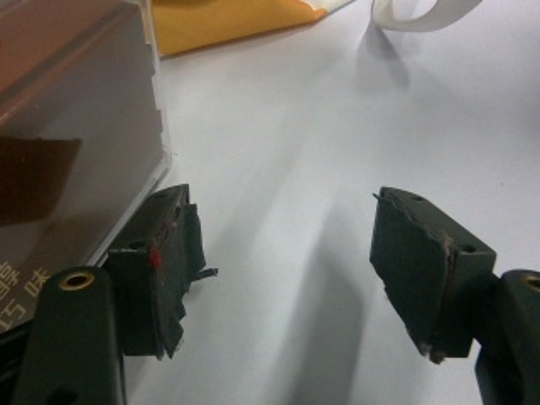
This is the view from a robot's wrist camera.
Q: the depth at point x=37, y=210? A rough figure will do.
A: 8 cm
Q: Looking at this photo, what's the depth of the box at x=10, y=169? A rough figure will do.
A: 7 cm
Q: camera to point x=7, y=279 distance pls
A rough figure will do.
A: 7 cm
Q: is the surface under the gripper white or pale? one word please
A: yes
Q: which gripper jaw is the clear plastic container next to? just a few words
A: the left jaw
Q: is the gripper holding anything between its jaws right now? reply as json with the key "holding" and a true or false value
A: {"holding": false}
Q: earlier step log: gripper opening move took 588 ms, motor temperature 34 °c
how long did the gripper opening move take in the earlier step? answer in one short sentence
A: the gripper opening move took 588 ms.
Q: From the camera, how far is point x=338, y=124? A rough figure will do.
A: 16 cm
